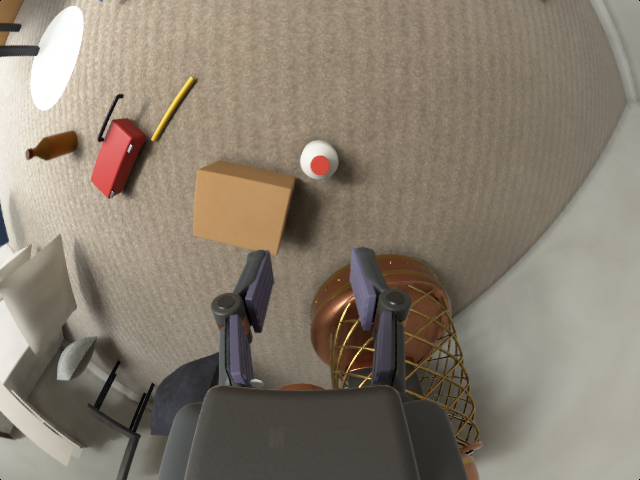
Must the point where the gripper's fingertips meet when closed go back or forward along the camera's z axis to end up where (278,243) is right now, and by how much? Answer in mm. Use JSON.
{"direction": "forward", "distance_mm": 518}

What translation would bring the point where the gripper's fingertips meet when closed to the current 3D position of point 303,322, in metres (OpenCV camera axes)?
(-0.068, 0.340, 0.880)

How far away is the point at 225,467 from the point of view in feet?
0.063

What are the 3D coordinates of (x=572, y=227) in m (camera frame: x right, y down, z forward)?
(1.222, -0.061, 0.702)

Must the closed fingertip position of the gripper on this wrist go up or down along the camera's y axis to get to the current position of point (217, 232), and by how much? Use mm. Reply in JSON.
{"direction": "up", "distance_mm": 43}

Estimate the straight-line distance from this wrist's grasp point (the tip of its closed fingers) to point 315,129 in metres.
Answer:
0.633

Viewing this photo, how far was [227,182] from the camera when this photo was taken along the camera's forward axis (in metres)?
0.569

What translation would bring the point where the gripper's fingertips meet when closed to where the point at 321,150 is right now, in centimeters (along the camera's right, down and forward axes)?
(0.9, -24.3, 43.2)

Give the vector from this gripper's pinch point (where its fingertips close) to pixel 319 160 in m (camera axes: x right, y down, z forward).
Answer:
(0.004, -0.205, 0.400)

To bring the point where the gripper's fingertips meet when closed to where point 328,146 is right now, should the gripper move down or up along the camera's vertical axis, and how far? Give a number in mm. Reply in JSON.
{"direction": "up", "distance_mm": 259}

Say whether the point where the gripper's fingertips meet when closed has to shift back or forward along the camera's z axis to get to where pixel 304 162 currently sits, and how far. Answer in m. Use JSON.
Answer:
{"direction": "forward", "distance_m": 0.452}

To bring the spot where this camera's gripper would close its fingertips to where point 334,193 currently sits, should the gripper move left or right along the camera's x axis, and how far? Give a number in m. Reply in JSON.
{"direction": "right", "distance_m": 0.051}

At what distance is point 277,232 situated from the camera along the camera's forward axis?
63.7 cm

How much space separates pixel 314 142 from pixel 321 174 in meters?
0.122

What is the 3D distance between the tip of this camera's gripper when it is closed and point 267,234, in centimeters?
52.4

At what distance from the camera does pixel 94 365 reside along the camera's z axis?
4.599ft

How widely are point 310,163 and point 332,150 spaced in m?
0.085

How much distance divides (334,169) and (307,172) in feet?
0.230

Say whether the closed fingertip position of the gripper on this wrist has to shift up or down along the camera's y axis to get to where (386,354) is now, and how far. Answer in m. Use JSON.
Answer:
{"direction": "down", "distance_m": 0.017}

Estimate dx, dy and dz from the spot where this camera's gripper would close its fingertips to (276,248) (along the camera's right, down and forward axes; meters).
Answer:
(-0.116, 0.002, 0.525)
